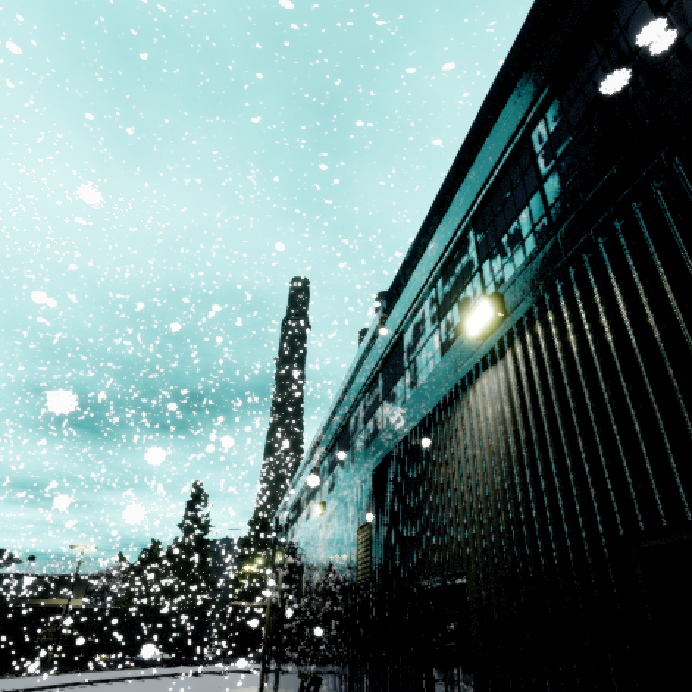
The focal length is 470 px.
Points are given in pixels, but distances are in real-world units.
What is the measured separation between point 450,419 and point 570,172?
2767 mm

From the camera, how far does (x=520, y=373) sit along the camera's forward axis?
4.01 meters

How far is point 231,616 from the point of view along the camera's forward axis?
46.8 metres

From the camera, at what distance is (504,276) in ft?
15.9

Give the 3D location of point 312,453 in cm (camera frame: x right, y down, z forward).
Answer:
(-104, 351, 1525)

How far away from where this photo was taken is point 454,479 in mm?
4965

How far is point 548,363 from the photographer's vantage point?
144 inches

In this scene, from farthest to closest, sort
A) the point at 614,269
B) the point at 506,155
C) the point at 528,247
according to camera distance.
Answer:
the point at 506,155
the point at 528,247
the point at 614,269

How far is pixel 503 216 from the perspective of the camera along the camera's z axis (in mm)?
5095

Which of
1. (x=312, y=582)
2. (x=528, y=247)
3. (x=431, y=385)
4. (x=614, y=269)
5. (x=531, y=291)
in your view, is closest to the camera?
(x=614, y=269)

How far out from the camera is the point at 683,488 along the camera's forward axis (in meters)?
2.34

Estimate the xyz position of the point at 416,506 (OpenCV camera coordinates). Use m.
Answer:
(0.93, 2.06, 5.92)

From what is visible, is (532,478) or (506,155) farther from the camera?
(506,155)

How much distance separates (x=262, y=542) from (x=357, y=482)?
169 ft

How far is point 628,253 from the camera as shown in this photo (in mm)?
2997

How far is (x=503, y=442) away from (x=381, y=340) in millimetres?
4878

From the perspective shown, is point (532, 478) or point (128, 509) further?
point (532, 478)

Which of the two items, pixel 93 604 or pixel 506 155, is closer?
pixel 506 155

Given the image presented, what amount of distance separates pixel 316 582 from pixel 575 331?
34.8 feet

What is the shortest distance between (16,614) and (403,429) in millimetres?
45086

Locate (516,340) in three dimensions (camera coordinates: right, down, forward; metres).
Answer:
(1.56, -0.05, 4.17)

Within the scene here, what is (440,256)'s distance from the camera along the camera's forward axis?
6.43 m

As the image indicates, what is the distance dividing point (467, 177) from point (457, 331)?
75.4 inches
